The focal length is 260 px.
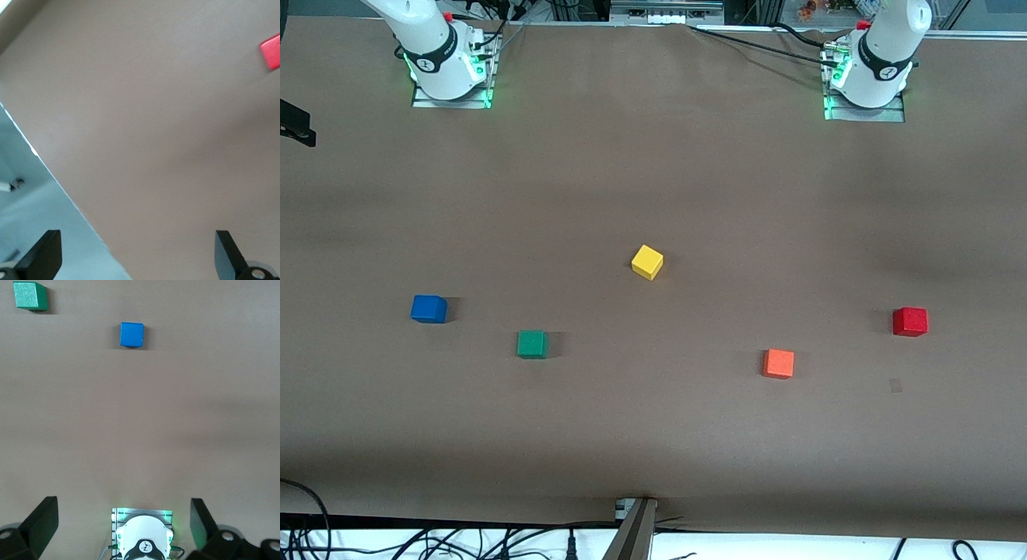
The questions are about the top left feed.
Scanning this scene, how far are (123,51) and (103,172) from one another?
309 mm

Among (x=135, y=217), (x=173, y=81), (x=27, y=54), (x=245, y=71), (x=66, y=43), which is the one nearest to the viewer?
(x=245, y=71)

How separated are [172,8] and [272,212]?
49.1 cm

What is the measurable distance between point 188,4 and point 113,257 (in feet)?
2.294

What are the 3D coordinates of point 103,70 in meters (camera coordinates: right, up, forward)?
(-0.081, 0.157, 0.589)

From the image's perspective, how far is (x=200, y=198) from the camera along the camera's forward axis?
0.623m

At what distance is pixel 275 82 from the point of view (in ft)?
1.584

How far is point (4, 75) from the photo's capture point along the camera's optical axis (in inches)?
26.86

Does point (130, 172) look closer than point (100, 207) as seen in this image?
Yes

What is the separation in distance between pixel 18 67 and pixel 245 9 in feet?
1.763

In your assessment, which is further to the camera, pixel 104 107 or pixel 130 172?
pixel 130 172

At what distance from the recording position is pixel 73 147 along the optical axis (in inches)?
27.21

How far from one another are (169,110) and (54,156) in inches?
13.90

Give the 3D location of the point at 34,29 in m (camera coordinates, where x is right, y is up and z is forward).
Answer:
(-0.242, 0.256, 0.609)

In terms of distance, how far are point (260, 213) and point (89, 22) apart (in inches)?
22.51

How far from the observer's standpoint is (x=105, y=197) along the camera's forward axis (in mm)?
715

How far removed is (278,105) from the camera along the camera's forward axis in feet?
1.625

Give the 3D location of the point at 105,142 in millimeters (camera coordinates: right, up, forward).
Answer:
(-84, -5, 654)

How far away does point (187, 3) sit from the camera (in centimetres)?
48.7

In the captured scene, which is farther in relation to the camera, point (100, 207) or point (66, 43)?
point (100, 207)

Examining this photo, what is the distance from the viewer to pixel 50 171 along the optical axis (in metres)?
0.746

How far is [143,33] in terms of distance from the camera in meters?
0.532

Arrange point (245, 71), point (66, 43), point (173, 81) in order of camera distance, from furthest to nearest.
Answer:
point (66, 43)
point (173, 81)
point (245, 71)
